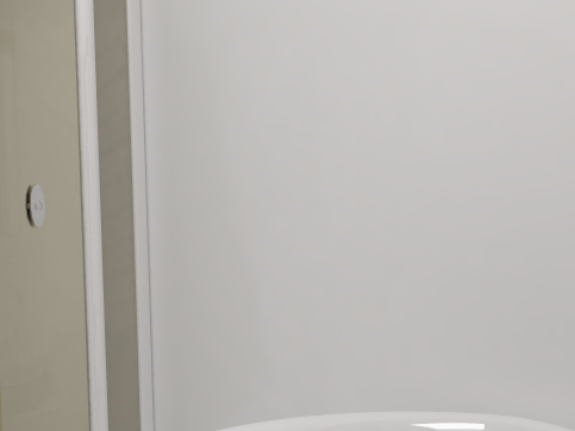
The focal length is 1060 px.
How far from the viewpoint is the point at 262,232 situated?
271 centimetres

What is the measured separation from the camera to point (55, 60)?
107 inches

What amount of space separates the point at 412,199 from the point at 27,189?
0.95 metres

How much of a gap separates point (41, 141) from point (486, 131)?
43.5 inches

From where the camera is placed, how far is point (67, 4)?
2.74 meters

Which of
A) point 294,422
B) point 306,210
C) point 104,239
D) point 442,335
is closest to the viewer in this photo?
point 294,422

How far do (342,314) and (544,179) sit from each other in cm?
61

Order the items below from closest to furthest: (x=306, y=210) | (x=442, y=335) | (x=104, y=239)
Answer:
(x=442, y=335), (x=306, y=210), (x=104, y=239)

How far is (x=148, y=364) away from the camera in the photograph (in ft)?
9.67

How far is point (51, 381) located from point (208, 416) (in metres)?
0.44

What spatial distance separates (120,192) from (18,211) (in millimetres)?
334

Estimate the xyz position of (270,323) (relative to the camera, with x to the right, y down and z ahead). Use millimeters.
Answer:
(-43, 277, 2699)

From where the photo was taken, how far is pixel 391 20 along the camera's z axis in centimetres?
246

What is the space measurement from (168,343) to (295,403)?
0.47m

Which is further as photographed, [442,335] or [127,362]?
[127,362]

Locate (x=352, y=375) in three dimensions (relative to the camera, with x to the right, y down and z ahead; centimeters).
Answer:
(16, 39, 254)

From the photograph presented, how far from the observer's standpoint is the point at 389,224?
247 centimetres

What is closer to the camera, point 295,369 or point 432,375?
point 432,375

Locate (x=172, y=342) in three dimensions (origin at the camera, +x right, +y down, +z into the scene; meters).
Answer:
(-0.32, 0.35, 2.92)

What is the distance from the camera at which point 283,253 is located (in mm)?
2668

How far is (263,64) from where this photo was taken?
271 cm

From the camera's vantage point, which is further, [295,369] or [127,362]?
[127,362]

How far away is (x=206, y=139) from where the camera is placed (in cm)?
283
